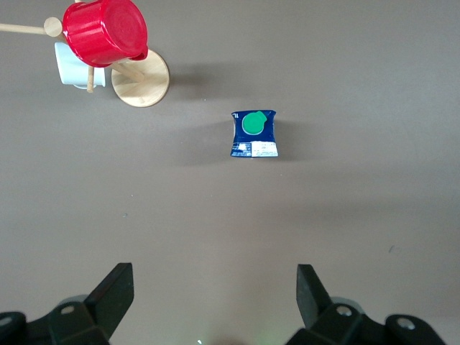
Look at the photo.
Measure the width of the green cap from the image.
(A) 3.1 centimeters
(B) 5.6 centimeters
(C) 1.7 centimeters
-> (A) 3.1 centimeters
What's the camera depth reading for the green cap?
(A) 41.6 centimeters
(B) 80.1 centimeters
(C) 154.1 centimeters
(D) 21.6 centimeters
-> (A) 41.6 centimeters
